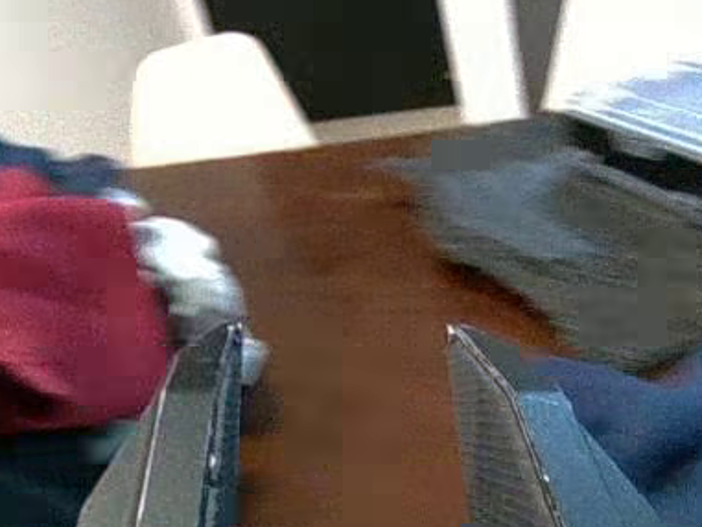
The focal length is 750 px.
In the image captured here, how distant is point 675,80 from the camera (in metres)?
0.454

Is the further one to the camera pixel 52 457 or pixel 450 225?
pixel 450 225

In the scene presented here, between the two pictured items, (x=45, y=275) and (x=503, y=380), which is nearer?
(x=503, y=380)

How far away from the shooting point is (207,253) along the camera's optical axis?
349 mm

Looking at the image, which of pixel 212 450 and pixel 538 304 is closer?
pixel 212 450

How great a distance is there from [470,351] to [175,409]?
4.3 cm

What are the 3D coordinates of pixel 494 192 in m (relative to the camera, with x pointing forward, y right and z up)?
(0.481, 0.090, 0.045)

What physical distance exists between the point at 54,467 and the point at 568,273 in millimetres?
260

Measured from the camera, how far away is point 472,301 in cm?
42.6

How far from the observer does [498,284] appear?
43.6 centimetres

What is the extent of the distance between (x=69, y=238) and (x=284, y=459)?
0.146 meters

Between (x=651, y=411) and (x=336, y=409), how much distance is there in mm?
165

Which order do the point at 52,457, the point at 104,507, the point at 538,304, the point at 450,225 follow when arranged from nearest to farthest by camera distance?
the point at 104,507 → the point at 52,457 → the point at 538,304 → the point at 450,225

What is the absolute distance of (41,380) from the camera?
20.0 cm

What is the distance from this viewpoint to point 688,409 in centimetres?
23.9

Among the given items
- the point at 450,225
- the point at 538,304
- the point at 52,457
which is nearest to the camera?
the point at 52,457

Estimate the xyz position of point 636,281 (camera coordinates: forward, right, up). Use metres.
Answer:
(0.370, 0.136, -0.008)

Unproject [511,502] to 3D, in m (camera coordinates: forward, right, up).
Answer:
(0.088, 0.018, -0.027)

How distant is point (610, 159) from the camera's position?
0.447 meters

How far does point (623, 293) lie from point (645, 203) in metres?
0.084

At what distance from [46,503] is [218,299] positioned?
5.09 inches

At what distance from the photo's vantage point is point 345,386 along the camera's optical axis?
1.262ft

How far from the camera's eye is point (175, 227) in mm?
356
